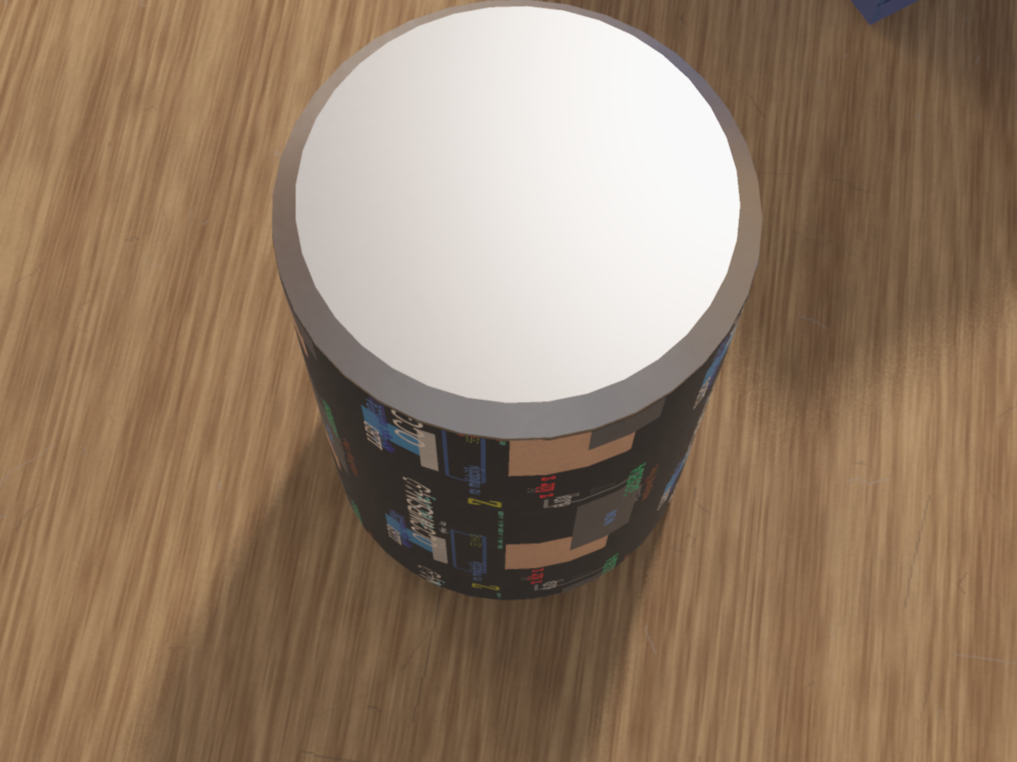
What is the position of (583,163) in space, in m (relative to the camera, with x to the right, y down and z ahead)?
(0.011, -0.033, 0.236)

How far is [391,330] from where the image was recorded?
226 millimetres

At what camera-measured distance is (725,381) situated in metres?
0.342

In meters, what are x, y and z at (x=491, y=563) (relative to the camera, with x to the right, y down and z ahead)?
(-0.003, 0.034, 0.292)

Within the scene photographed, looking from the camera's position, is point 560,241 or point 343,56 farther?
point 343,56

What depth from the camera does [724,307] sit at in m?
0.230

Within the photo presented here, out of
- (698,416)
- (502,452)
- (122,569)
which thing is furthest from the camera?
(122,569)

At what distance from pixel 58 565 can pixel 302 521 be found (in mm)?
51

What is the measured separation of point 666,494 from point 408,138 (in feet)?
0.323

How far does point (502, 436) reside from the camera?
0.737ft

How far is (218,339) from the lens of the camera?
34.4 cm

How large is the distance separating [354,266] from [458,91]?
0.033 meters

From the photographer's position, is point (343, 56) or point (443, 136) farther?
point (343, 56)

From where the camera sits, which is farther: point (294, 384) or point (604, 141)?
point (294, 384)

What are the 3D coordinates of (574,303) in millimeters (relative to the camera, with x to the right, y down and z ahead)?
(9, -11, 228)

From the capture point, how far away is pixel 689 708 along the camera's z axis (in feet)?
1.039

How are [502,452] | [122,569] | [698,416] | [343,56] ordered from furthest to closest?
1. [343,56]
2. [122,569]
3. [698,416]
4. [502,452]

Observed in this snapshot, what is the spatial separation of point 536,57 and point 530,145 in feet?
0.051

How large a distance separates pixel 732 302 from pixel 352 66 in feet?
0.226

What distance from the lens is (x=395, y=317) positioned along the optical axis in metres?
0.227

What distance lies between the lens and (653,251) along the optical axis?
0.758ft

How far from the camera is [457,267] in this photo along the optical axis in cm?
23.0

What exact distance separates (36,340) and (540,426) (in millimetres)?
161
